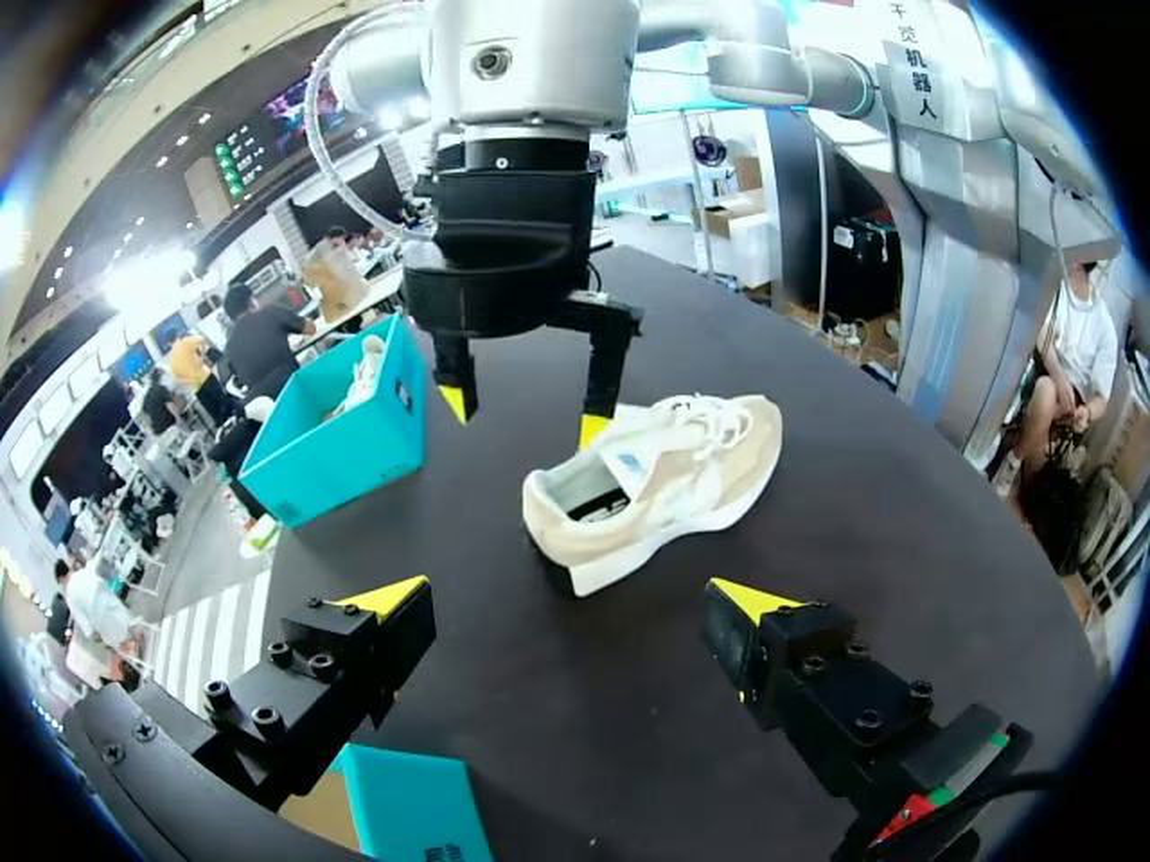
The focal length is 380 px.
the shoebox seen at (x=313, y=458) vs the shoe seen at (x=672, y=471) closest - the shoe
the shoe seen at (x=672, y=471) real width - 0.119 m
